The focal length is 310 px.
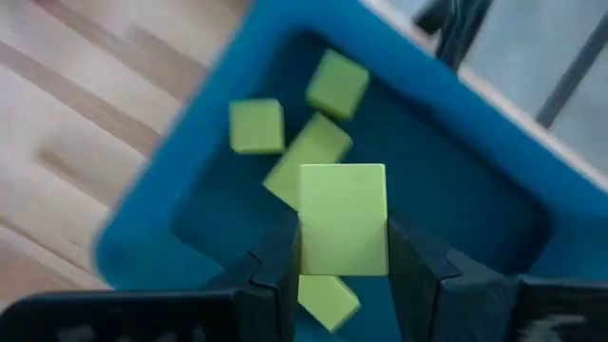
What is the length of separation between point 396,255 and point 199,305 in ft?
0.175

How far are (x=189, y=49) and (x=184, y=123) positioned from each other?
0.086m

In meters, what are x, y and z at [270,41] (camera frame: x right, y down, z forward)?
(-0.025, -0.083, 0.193)

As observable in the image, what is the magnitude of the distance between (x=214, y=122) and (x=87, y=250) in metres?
0.131

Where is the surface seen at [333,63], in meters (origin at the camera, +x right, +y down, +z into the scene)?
(0.015, -0.067, 0.188)

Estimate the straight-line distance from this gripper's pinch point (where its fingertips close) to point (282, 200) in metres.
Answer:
0.115

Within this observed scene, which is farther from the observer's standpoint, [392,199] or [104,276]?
[392,199]

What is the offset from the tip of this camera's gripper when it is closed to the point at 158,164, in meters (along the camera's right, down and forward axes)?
(-0.086, -0.022, 0.043)

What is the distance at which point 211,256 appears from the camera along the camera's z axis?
0.217 m

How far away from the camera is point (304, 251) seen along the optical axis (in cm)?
9.9

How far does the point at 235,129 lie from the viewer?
0.181 meters

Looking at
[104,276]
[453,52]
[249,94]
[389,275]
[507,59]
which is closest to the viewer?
[389,275]

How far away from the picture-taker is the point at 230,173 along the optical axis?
215 millimetres

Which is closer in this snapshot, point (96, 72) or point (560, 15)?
point (96, 72)

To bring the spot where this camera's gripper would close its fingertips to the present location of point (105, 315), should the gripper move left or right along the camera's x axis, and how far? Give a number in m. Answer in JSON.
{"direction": "left", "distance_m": 0.035}

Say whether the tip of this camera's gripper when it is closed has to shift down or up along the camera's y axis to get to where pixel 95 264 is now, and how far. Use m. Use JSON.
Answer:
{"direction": "down", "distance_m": 0.026}

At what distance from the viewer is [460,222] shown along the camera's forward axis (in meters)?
0.235

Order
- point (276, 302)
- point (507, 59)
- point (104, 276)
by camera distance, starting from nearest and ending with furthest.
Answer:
point (276, 302), point (104, 276), point (507, 59)

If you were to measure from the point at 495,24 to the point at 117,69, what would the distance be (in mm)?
275

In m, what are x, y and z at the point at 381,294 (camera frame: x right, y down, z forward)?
(0.055, 0.093, 0.235)

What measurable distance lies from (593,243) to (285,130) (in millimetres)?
222

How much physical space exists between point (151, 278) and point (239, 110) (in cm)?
10.6

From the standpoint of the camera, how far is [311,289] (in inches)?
8.34

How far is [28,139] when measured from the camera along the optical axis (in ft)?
0.668

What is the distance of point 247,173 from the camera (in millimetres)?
216

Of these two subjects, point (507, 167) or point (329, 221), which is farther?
point (507, 167)

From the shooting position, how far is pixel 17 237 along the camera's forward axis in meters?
0.206
